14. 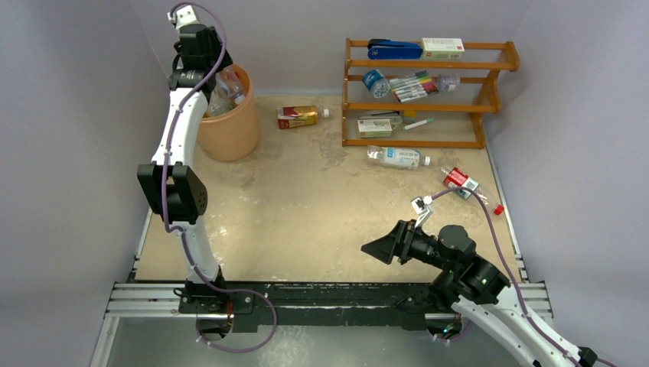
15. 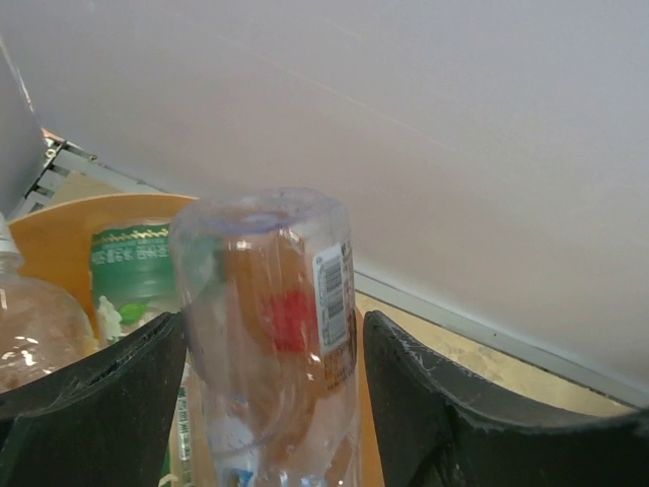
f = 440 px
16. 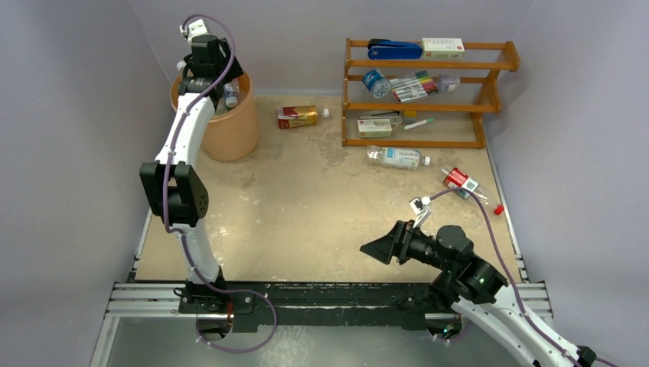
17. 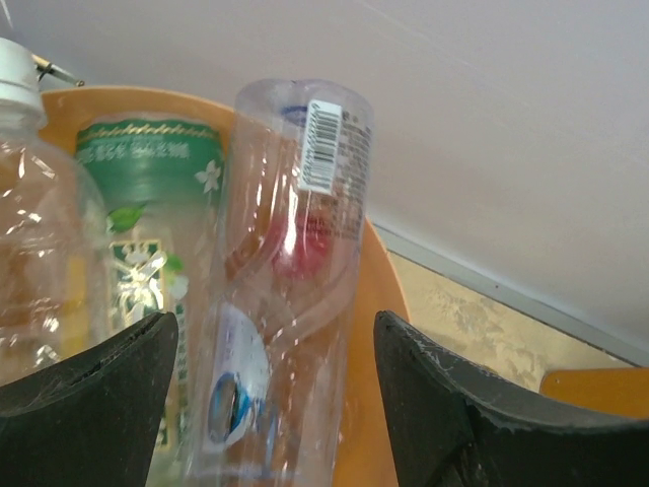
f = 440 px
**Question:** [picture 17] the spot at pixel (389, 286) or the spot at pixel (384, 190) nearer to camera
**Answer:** spot at pixel (389, 286)

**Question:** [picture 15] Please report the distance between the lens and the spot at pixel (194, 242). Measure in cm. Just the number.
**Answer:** 12.0

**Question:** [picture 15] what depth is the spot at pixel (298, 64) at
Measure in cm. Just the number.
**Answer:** 28.1

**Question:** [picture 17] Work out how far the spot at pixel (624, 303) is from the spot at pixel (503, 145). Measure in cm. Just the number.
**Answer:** 27.5

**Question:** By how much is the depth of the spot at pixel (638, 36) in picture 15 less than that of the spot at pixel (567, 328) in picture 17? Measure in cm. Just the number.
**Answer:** 33.2

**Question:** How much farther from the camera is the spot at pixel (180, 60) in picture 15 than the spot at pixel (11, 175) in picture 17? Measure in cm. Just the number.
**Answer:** 17.1

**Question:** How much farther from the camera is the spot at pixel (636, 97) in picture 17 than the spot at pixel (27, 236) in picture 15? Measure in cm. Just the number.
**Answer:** 7.5

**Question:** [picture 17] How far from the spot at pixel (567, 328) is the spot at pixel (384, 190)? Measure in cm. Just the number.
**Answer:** 29.9

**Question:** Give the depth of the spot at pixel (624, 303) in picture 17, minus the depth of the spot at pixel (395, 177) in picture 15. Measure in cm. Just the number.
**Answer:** 12.9

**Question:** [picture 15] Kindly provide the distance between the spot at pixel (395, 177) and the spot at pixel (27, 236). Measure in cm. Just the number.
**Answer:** 25.5

